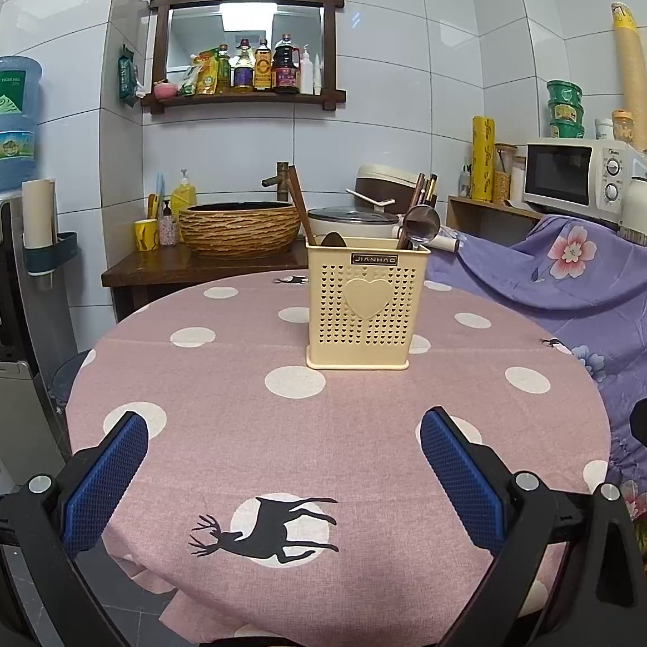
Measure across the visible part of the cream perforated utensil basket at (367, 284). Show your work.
Physical size ≈ 13.1 cm
Edge pixels: (310, 302), (419, 304)
Size in pixels = sqrt((419 - 310)^2 + (304 - 302)^2) = 109 px
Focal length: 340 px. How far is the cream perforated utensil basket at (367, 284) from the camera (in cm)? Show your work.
Depth = focal length * physical size / size in pixels = 340 * 13.1 / 109 = 40.9 cm
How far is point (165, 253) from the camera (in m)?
1.062
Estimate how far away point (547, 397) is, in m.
0.335
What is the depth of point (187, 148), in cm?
117.1
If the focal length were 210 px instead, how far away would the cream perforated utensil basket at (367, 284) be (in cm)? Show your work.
Depth = focal length * physical size / size in pixels = 210 * 13.1 / 109 = 25.2 cm
